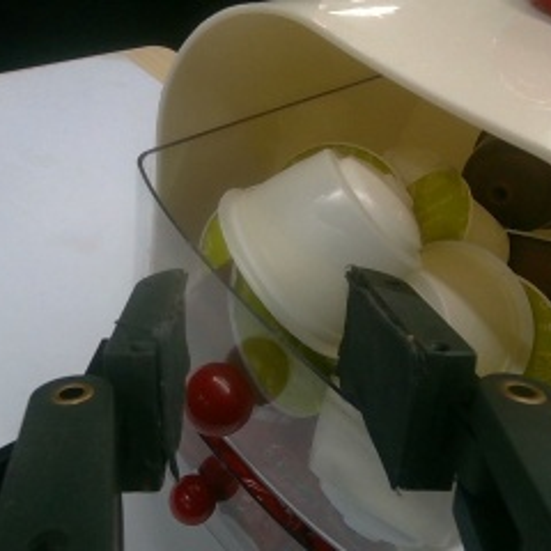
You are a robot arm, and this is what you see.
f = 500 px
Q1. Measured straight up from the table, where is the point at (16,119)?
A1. 0.0 cm

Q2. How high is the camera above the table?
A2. 24.3 cm

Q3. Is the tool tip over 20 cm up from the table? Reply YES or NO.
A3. NO

